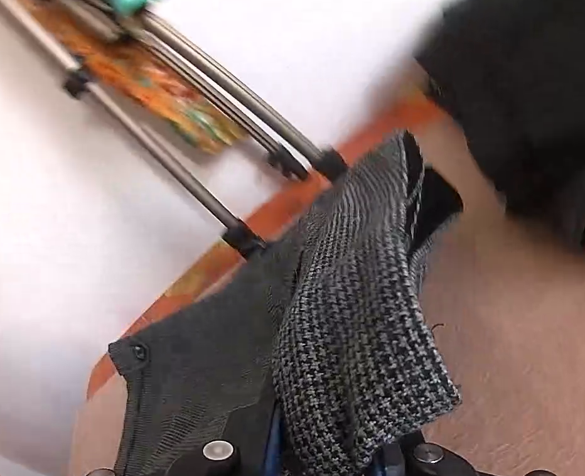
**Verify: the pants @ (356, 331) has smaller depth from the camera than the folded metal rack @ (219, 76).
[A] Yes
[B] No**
[A]

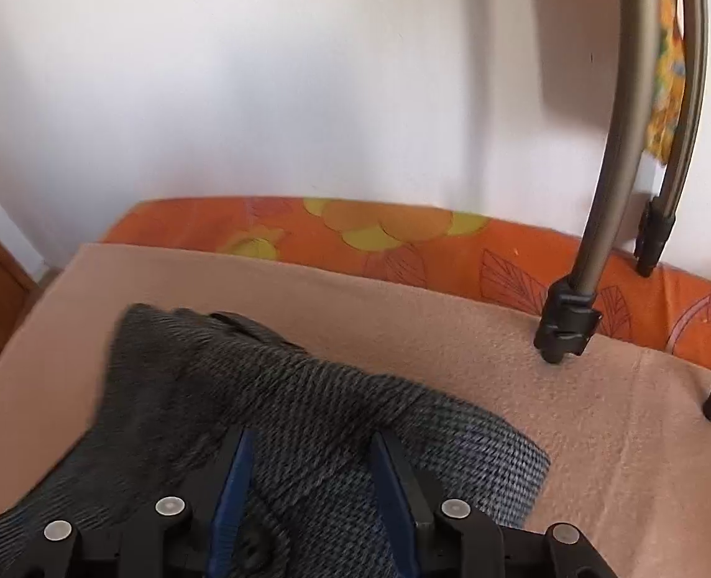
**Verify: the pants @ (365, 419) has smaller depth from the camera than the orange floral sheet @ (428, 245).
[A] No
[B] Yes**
[B]

